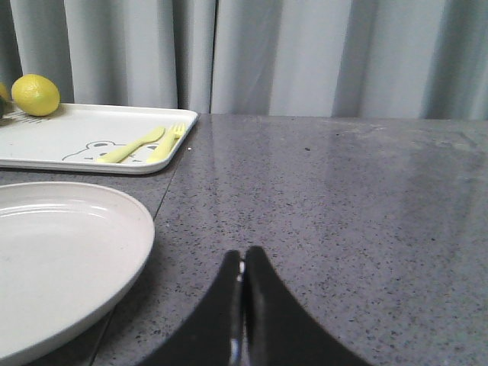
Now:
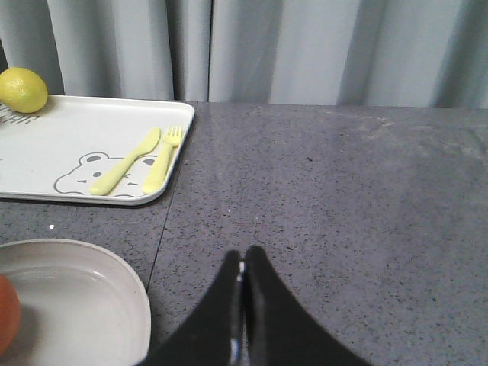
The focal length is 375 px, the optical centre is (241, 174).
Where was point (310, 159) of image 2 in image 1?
[308, 149]
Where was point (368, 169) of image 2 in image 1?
[364, 156]
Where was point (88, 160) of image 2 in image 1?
[95, 145]
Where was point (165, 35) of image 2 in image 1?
[171, 50]
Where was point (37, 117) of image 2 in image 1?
[48, 119]
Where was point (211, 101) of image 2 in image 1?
[213, 112]
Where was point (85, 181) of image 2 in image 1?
[91, 158]
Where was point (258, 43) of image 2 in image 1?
[256, 59]
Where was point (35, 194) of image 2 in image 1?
[43, 163]
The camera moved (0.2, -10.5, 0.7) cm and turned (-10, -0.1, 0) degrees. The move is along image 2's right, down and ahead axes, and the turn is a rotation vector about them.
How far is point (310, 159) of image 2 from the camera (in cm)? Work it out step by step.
In image 1: (308, 149)
Lens distortion: small
Without the rotation = (308, 149) rotated by (10, 0.1, 0) degrees = (311, 82)
Shift in y = 82 - 159 = -77 px
Pixels from centre = 82 - 174 = -92 px
Depth = (focal length * move down - pixels from centre * move ahead) / shift = (375 * (-10.5) - (-92) * 0.7) / (-77) = (-3937.5 - (-64.4)) / (-77) = -3873.1 / (-77) = 50.3 cm
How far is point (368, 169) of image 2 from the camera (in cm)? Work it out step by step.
In image 1: (364, 156)
Lens distortion: small
Without the rotation = (364, 156) rotated by (10, 0.1, 0) degrees = (368, 89)
Shift in y = 89 - 169 = -80 px
Pixels from centre = 89 - 174 = -85 px
Depth = (focal length * move down - pixels from centre * move ahead) / shift = (375 * (-10.5) - (-85) * 0.7) / (-80) = (-3937.5 - (-59.5)) / (-80) = -3878 / (-80) = 48.5 cm
